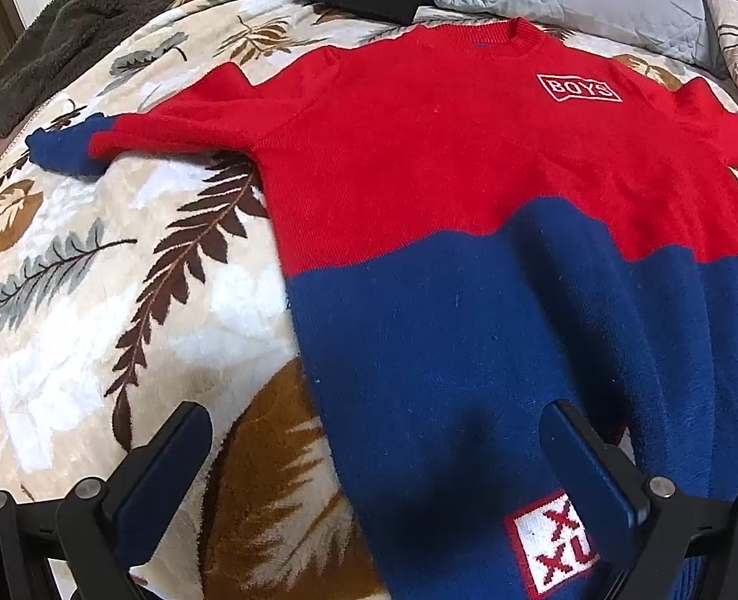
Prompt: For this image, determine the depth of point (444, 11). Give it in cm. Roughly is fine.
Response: 42 cm

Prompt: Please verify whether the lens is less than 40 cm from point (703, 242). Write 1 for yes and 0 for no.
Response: 1

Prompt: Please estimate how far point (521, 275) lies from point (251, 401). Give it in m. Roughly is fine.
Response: 0.14 m

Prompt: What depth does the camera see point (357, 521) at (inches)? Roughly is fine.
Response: 5 in

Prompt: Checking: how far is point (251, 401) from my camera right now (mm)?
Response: 162 mm

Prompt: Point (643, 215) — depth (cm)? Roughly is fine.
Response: 20 cm

